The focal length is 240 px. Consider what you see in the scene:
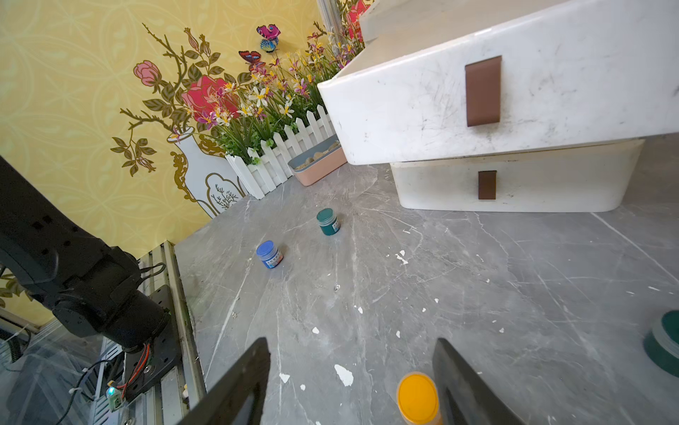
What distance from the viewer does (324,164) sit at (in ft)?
1.85

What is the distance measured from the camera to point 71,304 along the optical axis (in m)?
0.28

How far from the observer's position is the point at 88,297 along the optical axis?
11.27 inches

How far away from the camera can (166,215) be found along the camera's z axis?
610mm

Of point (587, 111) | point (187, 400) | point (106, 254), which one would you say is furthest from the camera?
point (106, 254)

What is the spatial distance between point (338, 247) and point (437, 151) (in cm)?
22.5

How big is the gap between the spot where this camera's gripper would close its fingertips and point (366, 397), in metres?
0.17

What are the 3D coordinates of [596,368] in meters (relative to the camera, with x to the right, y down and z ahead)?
(0.199, 0.115, 0.189)

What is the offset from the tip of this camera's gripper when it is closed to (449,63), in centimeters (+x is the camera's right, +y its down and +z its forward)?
(6.8, -14.4, 6.3)

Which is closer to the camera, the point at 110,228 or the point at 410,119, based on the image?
the point at 410,119

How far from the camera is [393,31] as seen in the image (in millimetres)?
271

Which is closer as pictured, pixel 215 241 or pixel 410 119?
pixel 410 119

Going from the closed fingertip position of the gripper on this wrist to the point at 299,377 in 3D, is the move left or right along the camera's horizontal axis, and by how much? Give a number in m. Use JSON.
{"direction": "left", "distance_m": 0.050}

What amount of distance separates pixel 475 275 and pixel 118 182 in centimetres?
73.4

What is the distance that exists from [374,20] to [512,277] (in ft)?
1.03

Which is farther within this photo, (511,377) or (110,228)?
(110,228)

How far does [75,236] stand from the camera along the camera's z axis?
0.29 meters

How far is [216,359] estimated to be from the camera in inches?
11.77

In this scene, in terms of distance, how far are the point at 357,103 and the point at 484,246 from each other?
230 millimetres

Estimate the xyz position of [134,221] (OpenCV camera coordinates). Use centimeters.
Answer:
(-51.7, 1.7, 57.9)

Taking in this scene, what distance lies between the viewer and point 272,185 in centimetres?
61.5

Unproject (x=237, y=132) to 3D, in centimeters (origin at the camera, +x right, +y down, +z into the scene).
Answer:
(-24.9, -17.3, 54.5)

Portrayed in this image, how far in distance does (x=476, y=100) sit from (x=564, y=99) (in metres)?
0.05

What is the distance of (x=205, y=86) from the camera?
0.59 meters

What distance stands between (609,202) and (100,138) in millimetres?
869

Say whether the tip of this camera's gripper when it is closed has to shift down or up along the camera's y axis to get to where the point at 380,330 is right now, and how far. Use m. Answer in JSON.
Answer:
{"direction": "down", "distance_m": 0.069}

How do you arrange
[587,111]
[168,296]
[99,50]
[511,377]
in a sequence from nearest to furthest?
[587,111]
[511,377]
[168,296]
[99,50]
